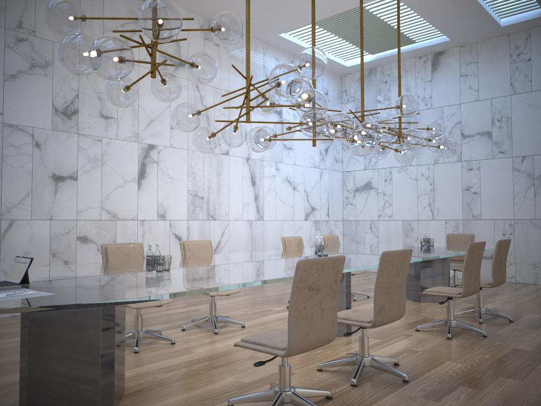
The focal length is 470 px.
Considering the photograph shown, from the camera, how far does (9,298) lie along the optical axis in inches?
90.6

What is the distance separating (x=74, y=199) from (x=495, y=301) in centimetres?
642

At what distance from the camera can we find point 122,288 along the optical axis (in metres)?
2.63

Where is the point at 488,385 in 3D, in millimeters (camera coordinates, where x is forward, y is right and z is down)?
(3452, 1609, 1345)

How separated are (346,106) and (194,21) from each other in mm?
4914

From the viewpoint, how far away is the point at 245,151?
9.40 m

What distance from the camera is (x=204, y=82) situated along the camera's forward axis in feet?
13.8

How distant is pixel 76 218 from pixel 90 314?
14.0ft

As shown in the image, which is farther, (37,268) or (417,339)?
(417,339)

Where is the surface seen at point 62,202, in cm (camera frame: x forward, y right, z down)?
(660, -294, -1)

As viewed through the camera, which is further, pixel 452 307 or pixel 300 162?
pixel 300 162

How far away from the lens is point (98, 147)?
7.03 meters

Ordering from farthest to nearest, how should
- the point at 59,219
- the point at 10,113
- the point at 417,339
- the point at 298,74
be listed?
the point at 59,219
the point at 10,113
the point at 417,339
the point at 298,74

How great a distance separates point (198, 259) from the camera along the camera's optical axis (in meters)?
4.75

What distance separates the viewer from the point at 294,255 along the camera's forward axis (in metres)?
5.25

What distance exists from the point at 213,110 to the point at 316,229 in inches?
155

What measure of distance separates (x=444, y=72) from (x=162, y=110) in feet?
20.7

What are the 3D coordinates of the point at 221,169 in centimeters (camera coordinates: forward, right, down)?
(888, -94, -63)

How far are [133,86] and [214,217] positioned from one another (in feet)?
15.8

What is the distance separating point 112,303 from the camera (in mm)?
2223

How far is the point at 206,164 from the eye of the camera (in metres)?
8.62

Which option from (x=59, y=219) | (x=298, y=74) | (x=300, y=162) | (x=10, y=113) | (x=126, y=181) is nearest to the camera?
(x=298, y=74)

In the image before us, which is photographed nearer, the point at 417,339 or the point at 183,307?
the point at 417,339
